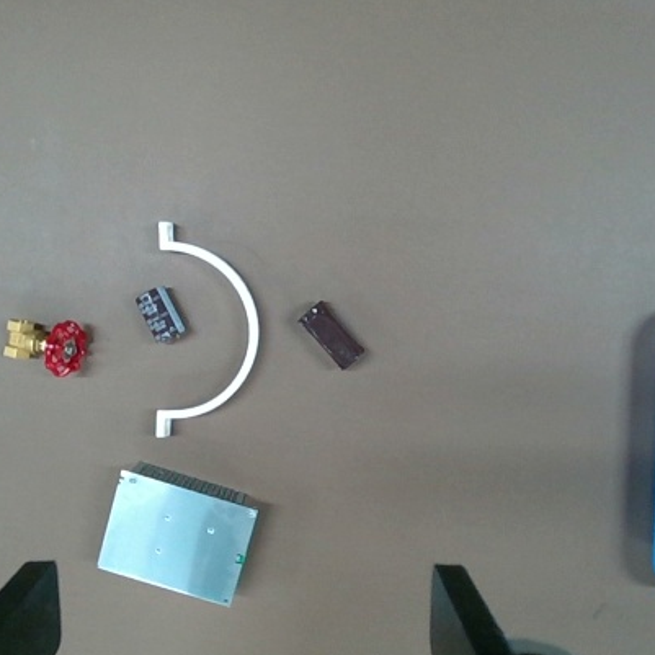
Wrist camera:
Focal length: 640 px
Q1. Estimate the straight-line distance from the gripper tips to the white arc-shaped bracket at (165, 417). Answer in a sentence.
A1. From the fingertips, the distance to the white arc-shaped bracket at (165, 417) comes to 43.0 cm.

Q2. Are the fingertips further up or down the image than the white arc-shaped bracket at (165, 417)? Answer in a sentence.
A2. The fingertips are further down in the image.

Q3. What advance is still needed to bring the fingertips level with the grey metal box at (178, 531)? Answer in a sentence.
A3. The forward distance from the fingertips along the gripper's axis to the grey metal box at (178, 531) is 40.3 cm.

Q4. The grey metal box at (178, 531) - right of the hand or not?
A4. no

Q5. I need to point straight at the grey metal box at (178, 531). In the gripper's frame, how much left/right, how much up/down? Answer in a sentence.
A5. The in-plane displacement from the gripper axis to the grey metal box at (178, 531) amounts to 8.7 cm left and 13.1 cm down.

